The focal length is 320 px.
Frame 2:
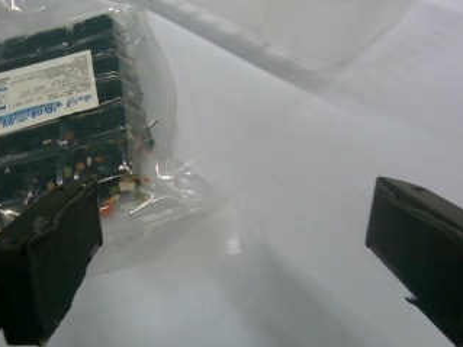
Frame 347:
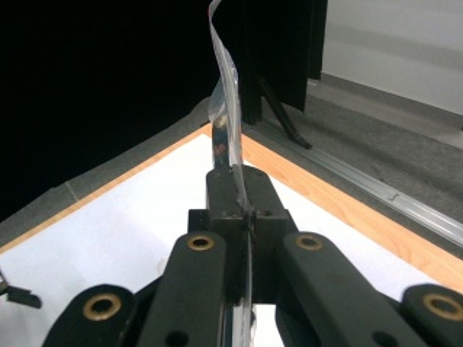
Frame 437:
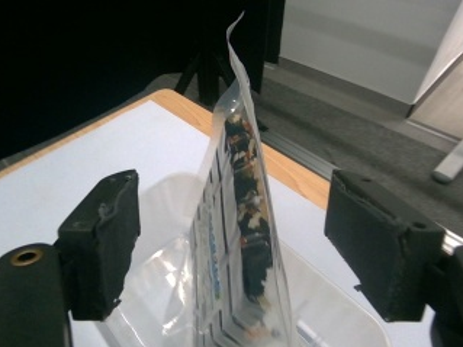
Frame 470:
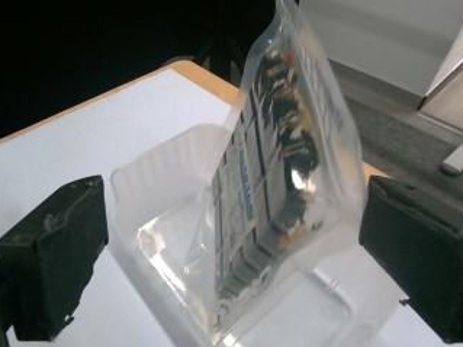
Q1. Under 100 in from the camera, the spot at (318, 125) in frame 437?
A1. yes

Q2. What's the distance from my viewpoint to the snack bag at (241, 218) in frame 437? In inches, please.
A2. Estimated at 6.3 in.

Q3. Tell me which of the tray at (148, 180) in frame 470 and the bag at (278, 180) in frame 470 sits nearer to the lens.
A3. I'd say the bag.

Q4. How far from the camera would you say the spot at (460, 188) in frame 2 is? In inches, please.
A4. I'd say 6.7 in.

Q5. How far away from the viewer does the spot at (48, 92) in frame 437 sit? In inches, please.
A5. 48.8 in from the camera.

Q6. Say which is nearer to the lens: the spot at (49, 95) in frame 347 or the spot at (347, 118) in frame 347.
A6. The spot at (49, 95) in frame 347 sits closer.

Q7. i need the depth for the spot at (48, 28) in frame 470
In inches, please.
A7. It's about 43.9 in away.

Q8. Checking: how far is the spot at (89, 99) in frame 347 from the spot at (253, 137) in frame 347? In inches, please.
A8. The distance is about 32.7 in.

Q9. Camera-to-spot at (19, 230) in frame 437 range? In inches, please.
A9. About 14.9 in.

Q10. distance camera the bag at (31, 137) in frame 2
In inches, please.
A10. 6.7 in from the camera.

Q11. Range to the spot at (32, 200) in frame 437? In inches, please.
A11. I'd estimate 16.2 in.

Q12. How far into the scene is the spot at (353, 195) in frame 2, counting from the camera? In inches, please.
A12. Estimated at 6.6 in.

